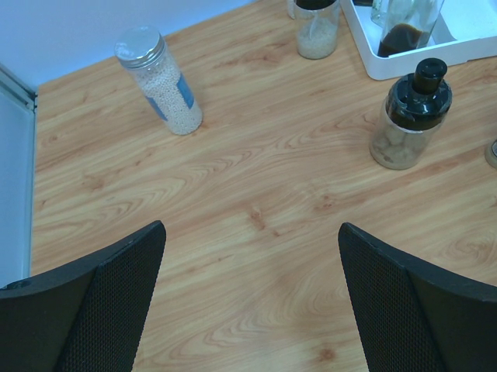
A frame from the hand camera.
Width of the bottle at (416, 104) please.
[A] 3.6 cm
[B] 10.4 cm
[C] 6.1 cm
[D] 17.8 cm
C
